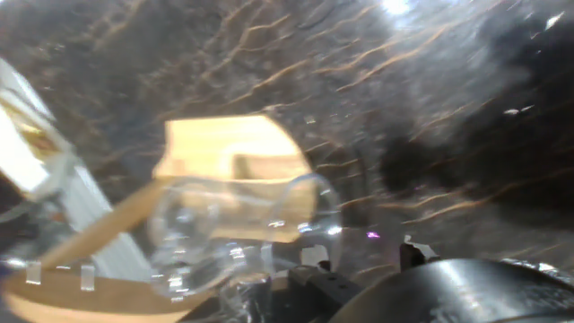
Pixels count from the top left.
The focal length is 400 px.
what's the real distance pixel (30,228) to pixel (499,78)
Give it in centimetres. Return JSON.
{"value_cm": 59.8}
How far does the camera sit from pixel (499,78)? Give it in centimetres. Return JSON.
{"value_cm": 32.1}
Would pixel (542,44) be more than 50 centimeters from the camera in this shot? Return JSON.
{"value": false}
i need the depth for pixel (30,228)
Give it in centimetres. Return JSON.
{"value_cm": 56.2}
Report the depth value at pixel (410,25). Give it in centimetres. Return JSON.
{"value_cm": 32.9}
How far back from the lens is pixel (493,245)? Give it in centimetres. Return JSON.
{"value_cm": 37.9}
